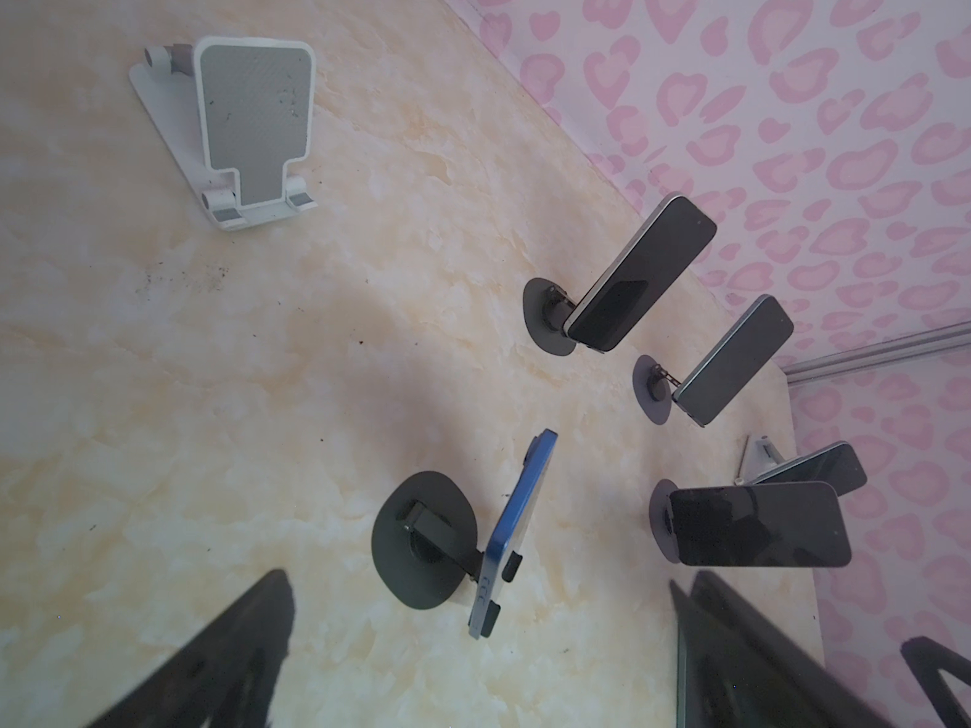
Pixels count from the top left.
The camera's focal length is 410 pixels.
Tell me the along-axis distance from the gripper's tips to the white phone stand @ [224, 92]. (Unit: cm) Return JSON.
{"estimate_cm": 19.1}
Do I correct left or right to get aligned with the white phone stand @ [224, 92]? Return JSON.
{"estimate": "left"}
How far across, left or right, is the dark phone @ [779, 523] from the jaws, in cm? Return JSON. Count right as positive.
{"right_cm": 28.8}
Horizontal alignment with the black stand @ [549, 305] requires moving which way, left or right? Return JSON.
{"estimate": "right"}
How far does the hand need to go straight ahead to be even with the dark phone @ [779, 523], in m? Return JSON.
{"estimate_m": 0.225}
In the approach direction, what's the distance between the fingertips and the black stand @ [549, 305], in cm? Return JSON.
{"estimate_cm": 36.5}
